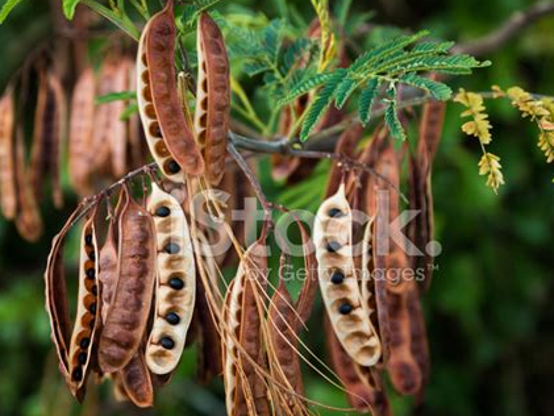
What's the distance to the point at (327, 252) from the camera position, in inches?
23.4 in

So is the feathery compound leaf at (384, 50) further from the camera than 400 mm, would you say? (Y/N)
Y

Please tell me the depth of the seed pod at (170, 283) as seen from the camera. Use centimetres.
57.1 cm

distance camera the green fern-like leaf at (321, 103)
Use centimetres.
58.8 cm

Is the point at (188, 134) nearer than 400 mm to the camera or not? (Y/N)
N

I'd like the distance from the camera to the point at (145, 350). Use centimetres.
59.9 cm

